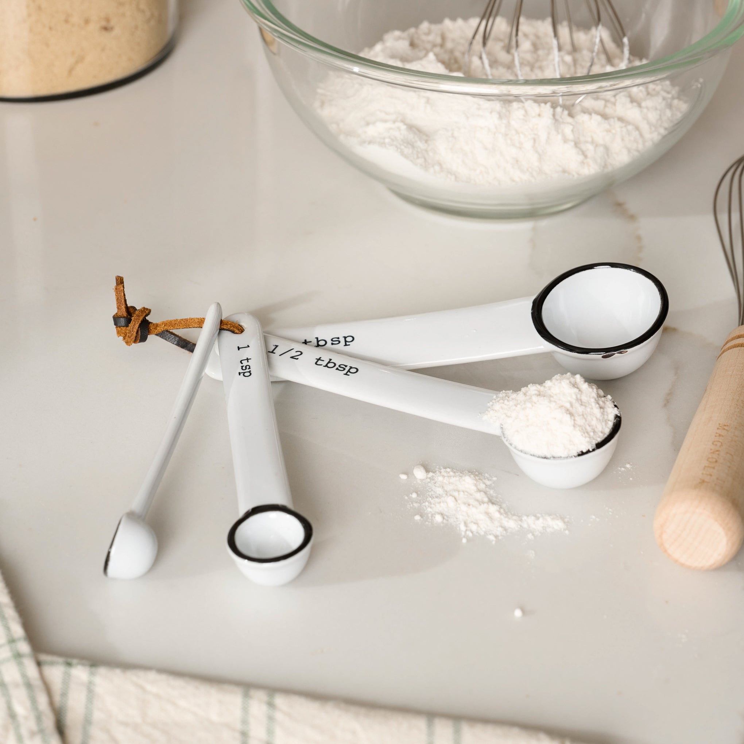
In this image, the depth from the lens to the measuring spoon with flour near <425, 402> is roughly 15.0 in.
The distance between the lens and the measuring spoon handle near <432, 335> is 16.1 in.
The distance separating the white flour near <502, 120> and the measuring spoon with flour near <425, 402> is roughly 4.4 in.
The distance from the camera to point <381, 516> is 14.7 in.
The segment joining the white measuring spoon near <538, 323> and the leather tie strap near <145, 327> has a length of 5.1 in.
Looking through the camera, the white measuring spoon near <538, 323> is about 15.8 in away.
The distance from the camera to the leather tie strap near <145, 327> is 16.1 in.
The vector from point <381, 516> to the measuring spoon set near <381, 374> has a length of 1.8 in.
